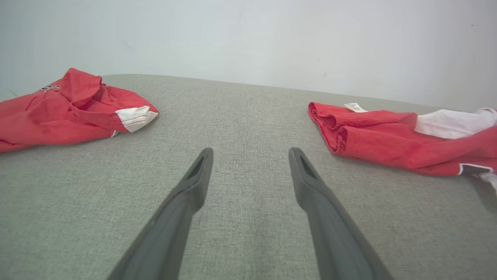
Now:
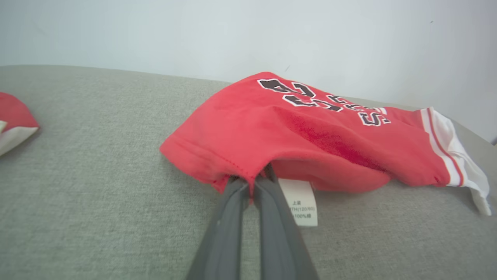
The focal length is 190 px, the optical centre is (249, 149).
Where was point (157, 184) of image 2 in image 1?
[238, 149]
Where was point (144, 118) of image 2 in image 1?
[221, 110]
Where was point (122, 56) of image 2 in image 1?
[187, 68]
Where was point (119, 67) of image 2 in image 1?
[185, 76]
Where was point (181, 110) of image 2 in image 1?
[245, 106]
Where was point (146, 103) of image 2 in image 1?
[220, 100]
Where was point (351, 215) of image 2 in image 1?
[378, 179]
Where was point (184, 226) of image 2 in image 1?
[259, 173]
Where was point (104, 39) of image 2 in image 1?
[175, 54]
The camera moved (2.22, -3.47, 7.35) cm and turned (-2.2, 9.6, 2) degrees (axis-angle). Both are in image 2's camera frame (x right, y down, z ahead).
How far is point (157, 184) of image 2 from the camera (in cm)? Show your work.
Same point in image 1: (238, 149)
Lens distortion: small
With the camera's turn undone = (238, 149) rotated by (2.2, -9.6, -2) degrees = (205, 143)
Disparity in x = 205 − 157 = 48 px
Pixels from centre = 205 − 249 = -44 px
Depth = (focal length × move right − pixels from centre × move ahead) / disparity = (190 × 2.22 − (-44) × 7.35) / 48 = (421.8 − (-323.4)) / 48 = 745.2 / 48 = 15.5 cm
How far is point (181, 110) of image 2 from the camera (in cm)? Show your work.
Same point in image 1: (245, 106)
Lens distortion: small
With the camera's turn undone = (245, 106) rotated by (2.2, -9.6, -2) degrees = (211, 98)
Disparity in x = 211 − 181 = 30 px
Pixels from centre = 211 − 249 = -38 px
Depth = (focal length × move right − pixels from centre × move ahead) / disparity = (190 × 2.22 − (-38) × 7.35) / 30 = (421.8 − (-279.3)) / 30 = 701.1 / 30 = 23.4 cm
